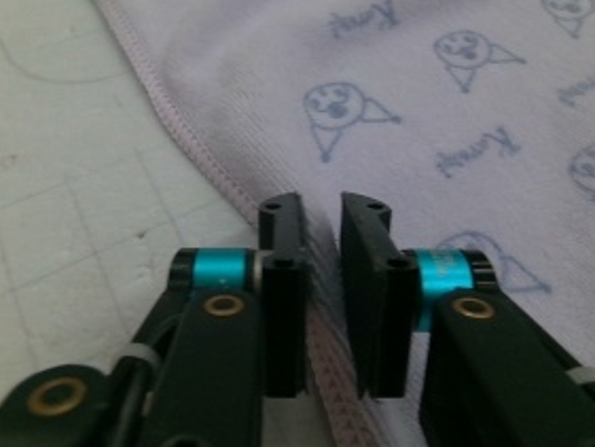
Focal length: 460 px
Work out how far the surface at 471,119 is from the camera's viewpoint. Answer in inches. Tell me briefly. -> Depth: 5.7 inches.
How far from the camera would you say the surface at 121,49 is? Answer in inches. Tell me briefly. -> Its depth is about 5.8 inches.
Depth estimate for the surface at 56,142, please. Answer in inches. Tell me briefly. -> Depth: 5.0 inches.
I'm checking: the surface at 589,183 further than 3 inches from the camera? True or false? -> true
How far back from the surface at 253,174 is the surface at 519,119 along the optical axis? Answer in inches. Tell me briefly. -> Roughly 1.5 inches farther from the camera.
